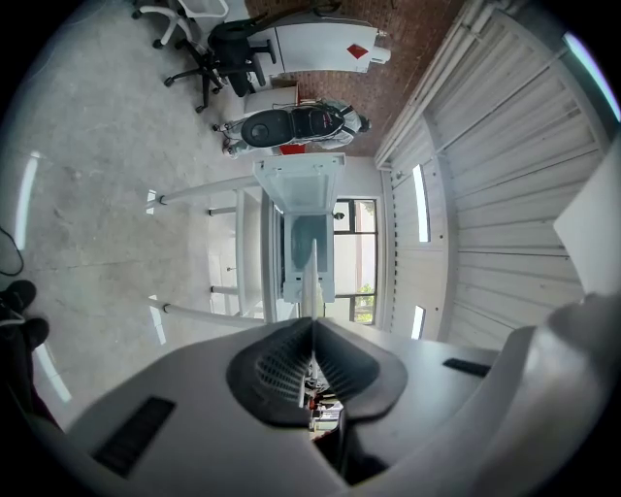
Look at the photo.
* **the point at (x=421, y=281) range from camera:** 2101 millimeters
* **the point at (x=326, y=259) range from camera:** 597 millimeters
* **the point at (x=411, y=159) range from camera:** 2095 millimeters
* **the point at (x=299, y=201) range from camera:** 489 millimeters
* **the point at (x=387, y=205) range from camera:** 2996 millimeters
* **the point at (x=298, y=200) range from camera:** 480 millimeters
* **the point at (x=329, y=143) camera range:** 1118 millimeters
